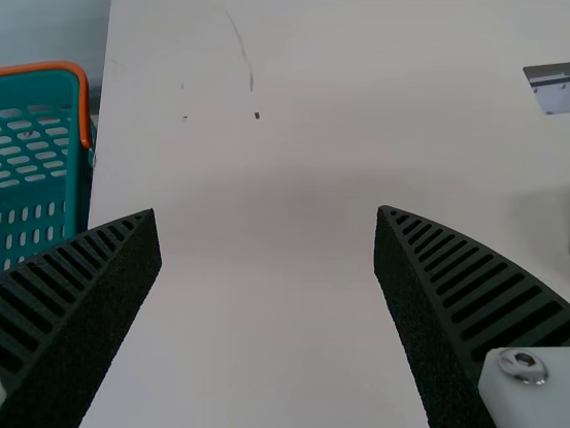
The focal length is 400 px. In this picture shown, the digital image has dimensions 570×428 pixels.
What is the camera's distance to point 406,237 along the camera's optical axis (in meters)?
0.11

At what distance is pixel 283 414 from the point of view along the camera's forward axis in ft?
0.78

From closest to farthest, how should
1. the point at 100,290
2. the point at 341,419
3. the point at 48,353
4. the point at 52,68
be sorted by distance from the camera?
1. the point at 48,353
2. the point at 100,290
3. the point at 341,419
4. the point at 52,68

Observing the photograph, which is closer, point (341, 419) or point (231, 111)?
point (341, 419)

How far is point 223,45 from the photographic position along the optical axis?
356mm

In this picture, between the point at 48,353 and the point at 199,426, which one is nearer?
the point at 48,353

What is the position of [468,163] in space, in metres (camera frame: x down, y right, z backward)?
(-0.038, 0.140, -0.303)

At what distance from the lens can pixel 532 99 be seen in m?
0.33

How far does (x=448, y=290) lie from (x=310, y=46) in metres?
0.31

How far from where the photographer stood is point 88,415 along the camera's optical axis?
0.789 feet

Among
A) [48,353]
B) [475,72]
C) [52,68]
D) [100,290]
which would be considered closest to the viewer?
[48,353]

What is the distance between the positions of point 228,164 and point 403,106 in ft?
0.49

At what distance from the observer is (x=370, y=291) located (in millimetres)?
266

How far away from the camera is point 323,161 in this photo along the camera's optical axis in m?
0.31

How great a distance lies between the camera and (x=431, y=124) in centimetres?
31.8

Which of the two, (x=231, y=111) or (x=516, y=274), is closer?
(x=516, y=274)

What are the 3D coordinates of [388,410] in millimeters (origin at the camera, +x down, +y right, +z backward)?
(117, 62, -237)

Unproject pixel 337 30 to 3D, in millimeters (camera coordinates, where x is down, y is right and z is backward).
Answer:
(-166, 48, -361)

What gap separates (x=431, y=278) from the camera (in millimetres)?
97

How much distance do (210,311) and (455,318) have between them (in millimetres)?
201

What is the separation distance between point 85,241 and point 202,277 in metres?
0.17

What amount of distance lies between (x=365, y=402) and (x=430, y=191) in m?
0.15
